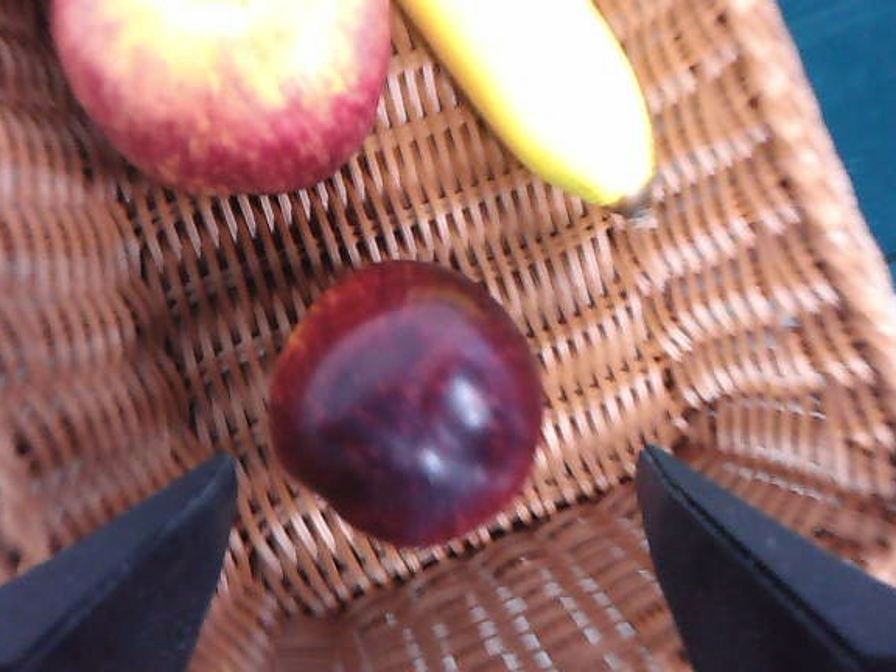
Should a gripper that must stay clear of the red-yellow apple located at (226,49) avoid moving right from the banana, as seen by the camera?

no

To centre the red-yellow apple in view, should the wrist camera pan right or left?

left

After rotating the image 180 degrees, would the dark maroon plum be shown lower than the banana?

no

